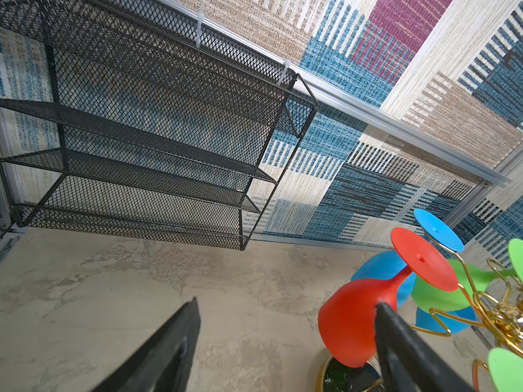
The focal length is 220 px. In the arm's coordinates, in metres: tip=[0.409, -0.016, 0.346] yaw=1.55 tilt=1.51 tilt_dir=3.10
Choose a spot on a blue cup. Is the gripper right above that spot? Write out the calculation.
Blue cup: at (387, 263)
Spot straight below the gripper: below the picture
Gap right in the picture ≈ 0.226 m
Gap up in the picture ≈ 0.194 m
Picture right, in the arm's axes = (cos(yaw), sin(yaw)) = (cos(1.55), sin(1.55)) = (0.021, 1.000)
Picture up, in the arm's axes = (-sin(yaw), cos(yaw)) = (-1.000, 0.021)
Move = gap right × picture right + gap up × picture up = 0.226 × (0.021, 1.000) + 0.194 × (-1.000, 0.021) = (-0.189, 0.230) m
New position = tip + move = (0.409, -0.016) + (-0.189, 0.230) = (0.220, 0.214) m
Length of the move = √((-0.189)² + 0.230²) = 0.298 m
Lined up (within 0.02 m)? 0.298 ≥ 0.02, so no
